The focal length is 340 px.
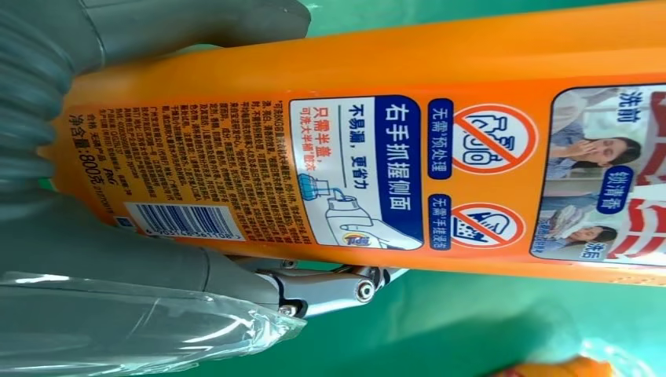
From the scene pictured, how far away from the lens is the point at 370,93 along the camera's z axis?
74 millimetres
